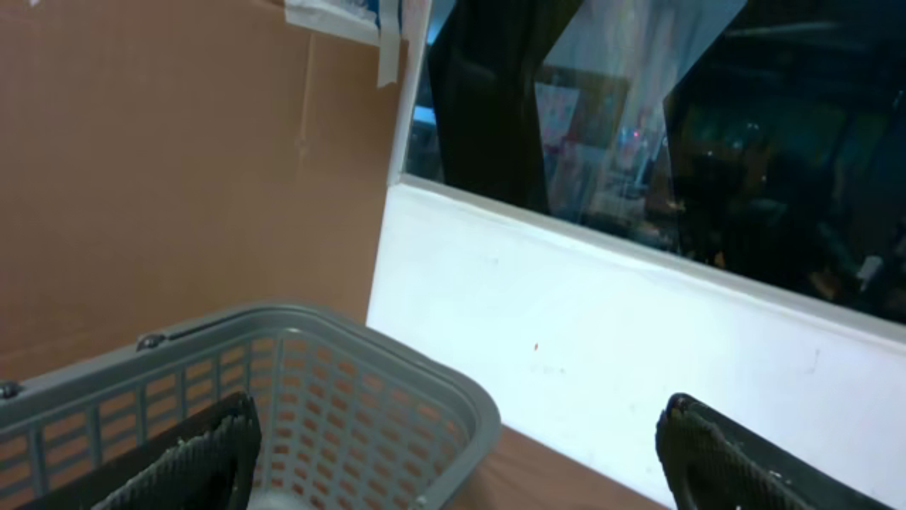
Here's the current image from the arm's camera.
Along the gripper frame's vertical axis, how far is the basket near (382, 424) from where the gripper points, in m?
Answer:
The gripper should go 0.295 meters down.
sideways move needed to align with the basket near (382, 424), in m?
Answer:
Estimate: 0.077 meters left.
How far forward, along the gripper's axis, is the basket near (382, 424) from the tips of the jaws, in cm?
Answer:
I'd say 28.1 centimeters.
